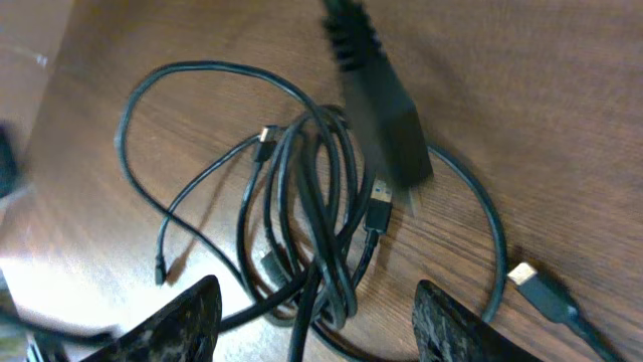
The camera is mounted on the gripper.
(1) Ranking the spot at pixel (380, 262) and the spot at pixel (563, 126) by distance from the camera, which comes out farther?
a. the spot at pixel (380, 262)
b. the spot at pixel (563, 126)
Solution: a
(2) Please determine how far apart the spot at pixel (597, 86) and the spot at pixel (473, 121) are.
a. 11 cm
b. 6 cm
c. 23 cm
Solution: b
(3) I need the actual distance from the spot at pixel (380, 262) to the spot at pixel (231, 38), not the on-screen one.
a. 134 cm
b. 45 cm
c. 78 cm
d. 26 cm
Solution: d
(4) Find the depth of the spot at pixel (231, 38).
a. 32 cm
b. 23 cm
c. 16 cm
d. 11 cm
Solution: a
